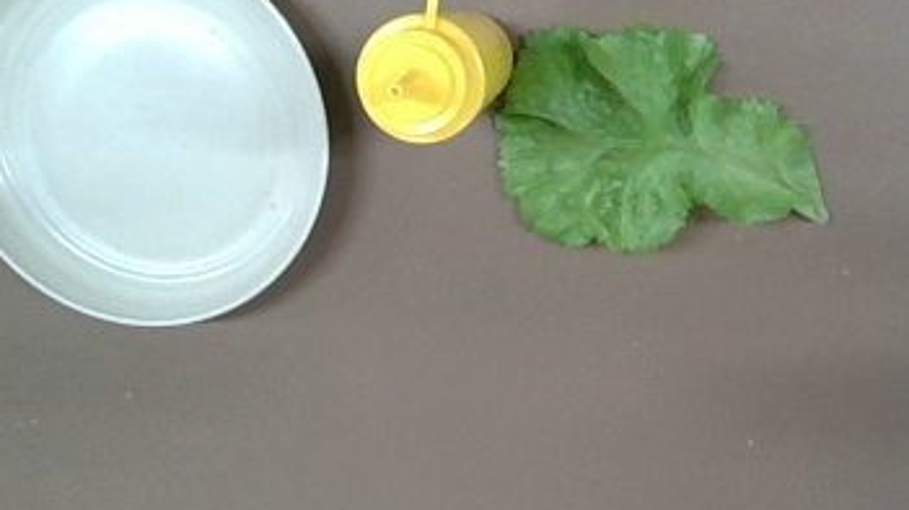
I want to know how far the lettuce leaf @ x=620, y=141 is from the camera. In cm, please. Answer: 49.8cm
Is the lettuce leaf @ x=620, y=141's width bigger than 19cm? Answer: no
What distance separates the cream-white plate @ x=130, y=104 from the camera, in cm? Answer: 51.2cm
Compute the depth of the yellow squeeze bottle @ x=436, y=66 in camera coordinates. In cm, please. Answer: 35.4cm
Work out how long the lettuce leaf @ x=620, y=141 is. In cm, please. Answer: 15.2cm
